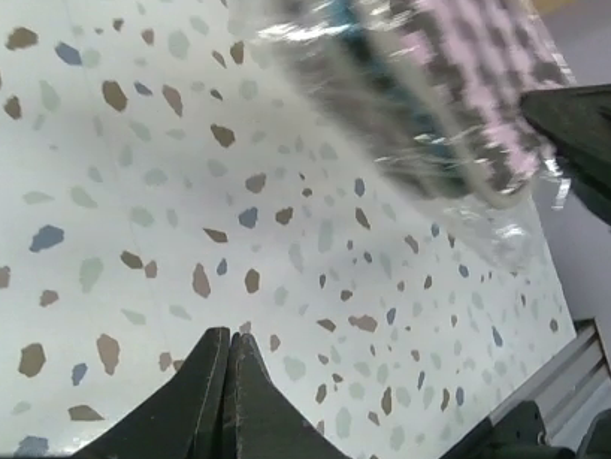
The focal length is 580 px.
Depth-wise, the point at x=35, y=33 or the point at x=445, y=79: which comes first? the point at x=445, y=79
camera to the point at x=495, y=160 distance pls 25.5 centimetres
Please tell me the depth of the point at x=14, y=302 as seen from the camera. 26.6 centimetres
